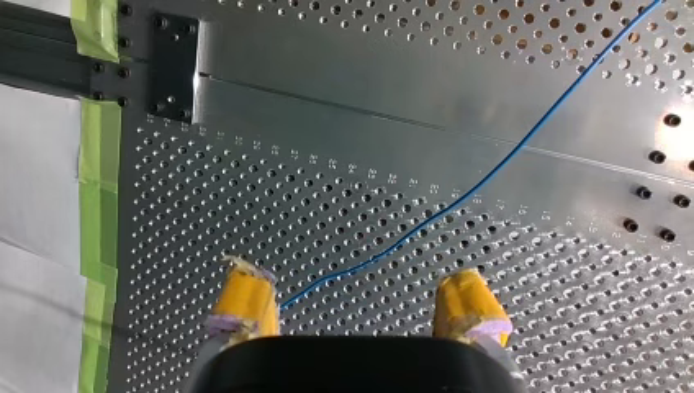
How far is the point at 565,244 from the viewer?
1.439 feet

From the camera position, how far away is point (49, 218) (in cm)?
58.6

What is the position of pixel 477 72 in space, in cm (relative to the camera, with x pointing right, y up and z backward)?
(10.8, 11.6, -41.8)

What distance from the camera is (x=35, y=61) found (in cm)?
53.8

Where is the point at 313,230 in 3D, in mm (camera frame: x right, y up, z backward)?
(-36, -20, -499)

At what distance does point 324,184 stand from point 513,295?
0.208 meters

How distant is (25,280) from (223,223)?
0.310 metres

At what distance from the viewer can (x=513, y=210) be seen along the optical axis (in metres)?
0.442

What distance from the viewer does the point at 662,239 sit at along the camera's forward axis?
417 millimetres

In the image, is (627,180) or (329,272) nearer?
(627,180)

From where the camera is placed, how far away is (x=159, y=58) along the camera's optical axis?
485 millimetres

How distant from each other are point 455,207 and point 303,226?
15.3 centimetres

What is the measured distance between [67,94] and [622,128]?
0.544 m

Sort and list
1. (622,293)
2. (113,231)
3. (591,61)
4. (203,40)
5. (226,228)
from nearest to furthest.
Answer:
(591,61)
(622,293)
(203,40)
(226,228)
(113,231)

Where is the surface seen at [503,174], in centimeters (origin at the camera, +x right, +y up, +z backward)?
(13.6, 3.2, -43.6)

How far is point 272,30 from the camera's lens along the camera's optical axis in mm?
453

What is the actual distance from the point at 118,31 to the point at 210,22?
0.334 feet

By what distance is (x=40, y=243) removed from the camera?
0.602m

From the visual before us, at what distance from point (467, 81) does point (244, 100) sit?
21.0 centimetres

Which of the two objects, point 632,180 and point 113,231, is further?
point 113,231

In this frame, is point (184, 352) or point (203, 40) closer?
point (203, 40)

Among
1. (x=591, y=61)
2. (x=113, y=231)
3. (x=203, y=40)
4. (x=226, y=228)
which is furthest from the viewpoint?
(x=113, y=231)

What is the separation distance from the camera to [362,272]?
1.635ft
